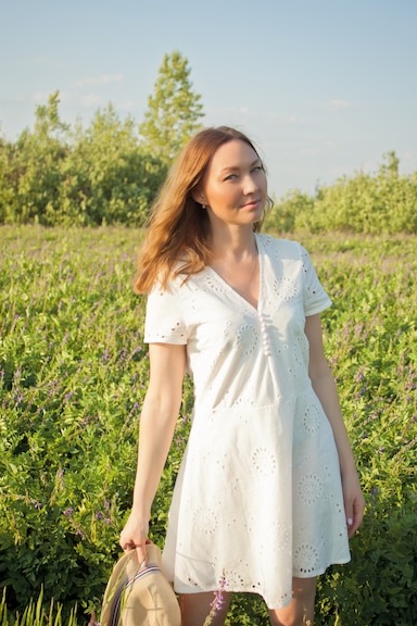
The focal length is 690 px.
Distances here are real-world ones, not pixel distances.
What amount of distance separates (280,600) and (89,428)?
2.13 metres

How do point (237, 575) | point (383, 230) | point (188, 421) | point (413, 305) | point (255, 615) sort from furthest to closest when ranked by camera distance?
point (383, 230) > point (413, 305) > point (188, 421) > point (255, 615) > point (237, 575)

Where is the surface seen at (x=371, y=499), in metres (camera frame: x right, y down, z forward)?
(0.76, 0.87, 3.21)

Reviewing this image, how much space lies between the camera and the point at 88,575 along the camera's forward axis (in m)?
3.32

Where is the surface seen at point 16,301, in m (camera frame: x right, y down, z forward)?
(-1.83, -0.11, 6.63)

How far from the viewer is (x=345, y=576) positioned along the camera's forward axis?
293 cm

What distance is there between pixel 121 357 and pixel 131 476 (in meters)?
1.92

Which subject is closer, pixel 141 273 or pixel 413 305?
pixel 141 273

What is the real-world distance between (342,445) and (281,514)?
0.39 meters

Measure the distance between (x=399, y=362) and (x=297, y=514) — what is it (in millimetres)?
3422

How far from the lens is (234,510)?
227cm

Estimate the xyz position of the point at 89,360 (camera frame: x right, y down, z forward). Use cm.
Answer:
(-88, 35, 516)

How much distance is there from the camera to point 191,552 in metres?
2.31

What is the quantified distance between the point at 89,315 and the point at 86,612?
365cm

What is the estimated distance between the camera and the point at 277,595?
2.22 m

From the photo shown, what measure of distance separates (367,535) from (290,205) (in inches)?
961

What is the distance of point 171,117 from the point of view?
105ft

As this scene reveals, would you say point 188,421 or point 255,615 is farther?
point 188,421

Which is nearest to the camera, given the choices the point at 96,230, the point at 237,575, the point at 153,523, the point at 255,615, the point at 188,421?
the point at 237,575

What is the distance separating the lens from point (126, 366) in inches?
208

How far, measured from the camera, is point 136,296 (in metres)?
7.38

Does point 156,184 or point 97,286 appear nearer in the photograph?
point 97,286

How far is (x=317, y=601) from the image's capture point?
3011mm
